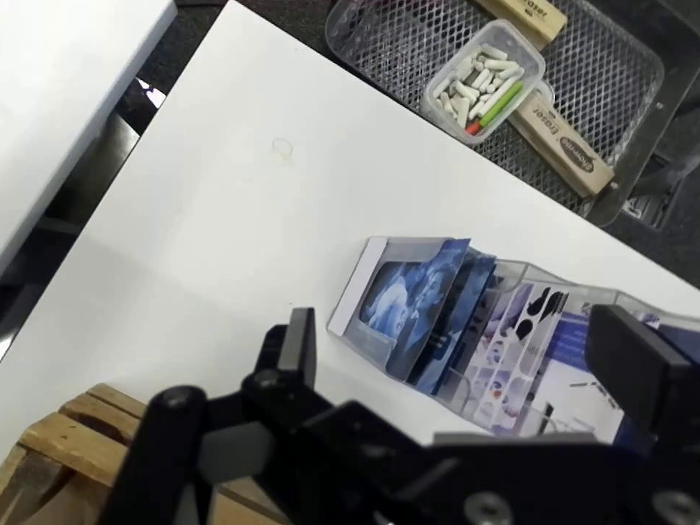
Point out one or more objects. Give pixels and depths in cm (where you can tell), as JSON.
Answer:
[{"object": "chalk tub", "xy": [483, 81], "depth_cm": 59.9}, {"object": "mesh cart", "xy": [628, 69]}]

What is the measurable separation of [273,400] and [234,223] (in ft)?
1.281

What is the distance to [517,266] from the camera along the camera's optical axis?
0.350 meters

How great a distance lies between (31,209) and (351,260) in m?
0.293

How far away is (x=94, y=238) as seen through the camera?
0.462 m

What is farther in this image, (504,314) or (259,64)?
(259,64)

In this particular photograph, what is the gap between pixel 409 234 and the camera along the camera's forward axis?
50.6 centimetres

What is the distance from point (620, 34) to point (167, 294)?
24.83 inches

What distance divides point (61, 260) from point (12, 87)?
0.534 ft

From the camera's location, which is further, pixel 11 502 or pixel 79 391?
pixel 79 391

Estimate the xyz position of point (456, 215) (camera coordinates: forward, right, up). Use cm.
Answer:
(51.3, 10.9, 4.8)

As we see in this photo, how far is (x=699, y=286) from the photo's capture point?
4.421 ft

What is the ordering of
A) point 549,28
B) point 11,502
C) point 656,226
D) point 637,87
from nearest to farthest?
point 11,502 < point 549,28 < point 637,87 < point 656,226

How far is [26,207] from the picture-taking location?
442mm

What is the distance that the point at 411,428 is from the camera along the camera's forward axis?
0.500 metres

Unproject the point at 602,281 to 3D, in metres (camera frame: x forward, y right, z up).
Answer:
(0.534, 0.271, -0.020)

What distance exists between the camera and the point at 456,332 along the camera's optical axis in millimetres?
339

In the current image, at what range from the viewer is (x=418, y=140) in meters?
0.510
